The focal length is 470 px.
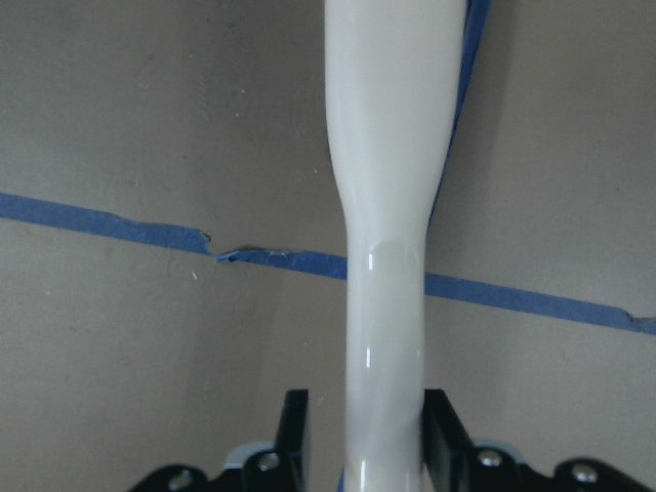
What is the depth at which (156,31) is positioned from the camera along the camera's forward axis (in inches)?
6.75

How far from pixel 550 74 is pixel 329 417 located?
6.86 inches

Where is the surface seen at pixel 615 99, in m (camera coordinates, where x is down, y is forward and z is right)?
(-0.057, 0.188, 0.112)

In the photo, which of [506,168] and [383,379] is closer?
[383,379]

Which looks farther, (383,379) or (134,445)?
(134,445)

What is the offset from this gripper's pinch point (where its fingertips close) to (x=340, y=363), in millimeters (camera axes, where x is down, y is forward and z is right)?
(-6, 53, -8)

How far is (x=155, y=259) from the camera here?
0.195 m

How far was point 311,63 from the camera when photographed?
0.583ft

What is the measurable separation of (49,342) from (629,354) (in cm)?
26.1

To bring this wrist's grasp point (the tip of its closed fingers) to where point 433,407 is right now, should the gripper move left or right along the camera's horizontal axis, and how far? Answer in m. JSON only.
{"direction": "right", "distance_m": 0.019}

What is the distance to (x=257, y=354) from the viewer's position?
0.686ft

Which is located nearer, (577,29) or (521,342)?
(577,29)

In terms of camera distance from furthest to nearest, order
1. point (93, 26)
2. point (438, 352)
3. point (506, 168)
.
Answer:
point (438, 352) > point (506, 168) > point (93, 26)

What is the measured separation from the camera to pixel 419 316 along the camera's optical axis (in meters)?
0.137

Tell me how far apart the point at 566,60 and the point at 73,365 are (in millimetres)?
239

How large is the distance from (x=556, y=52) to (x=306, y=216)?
11.6 centimetres

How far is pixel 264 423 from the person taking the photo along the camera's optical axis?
0.219 meters

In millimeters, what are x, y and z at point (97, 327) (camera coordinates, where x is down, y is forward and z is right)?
(36, 201, -100)

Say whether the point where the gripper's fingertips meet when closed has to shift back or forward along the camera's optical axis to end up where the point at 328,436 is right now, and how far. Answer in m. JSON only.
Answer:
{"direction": "forward", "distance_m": 0.063}

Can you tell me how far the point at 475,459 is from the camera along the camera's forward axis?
0.112m

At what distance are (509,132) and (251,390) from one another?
156mm

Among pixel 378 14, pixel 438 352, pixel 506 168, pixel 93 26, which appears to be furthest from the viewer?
pixel 438 352

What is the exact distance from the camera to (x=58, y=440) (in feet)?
0.705

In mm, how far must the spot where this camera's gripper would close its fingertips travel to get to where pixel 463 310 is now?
75

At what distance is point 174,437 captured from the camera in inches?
8.59

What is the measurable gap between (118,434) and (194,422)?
35 millimetres

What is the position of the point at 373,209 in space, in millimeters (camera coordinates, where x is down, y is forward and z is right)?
(-9, 133, 11)
